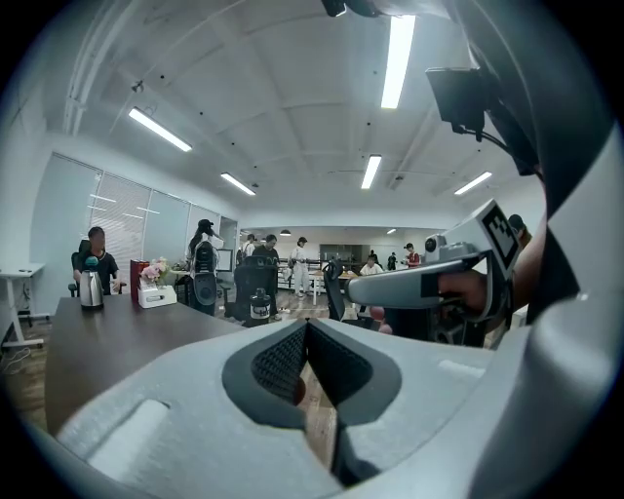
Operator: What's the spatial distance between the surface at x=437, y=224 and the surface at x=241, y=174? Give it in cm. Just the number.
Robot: 645
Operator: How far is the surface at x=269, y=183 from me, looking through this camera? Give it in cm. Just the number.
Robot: 500
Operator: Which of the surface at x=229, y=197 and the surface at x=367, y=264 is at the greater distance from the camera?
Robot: surface at x=229, y=197
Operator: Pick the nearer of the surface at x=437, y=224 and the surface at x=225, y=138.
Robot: surface at x=225, y=138
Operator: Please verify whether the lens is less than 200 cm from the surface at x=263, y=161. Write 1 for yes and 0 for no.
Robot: 0
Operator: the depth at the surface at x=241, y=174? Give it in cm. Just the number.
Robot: 410
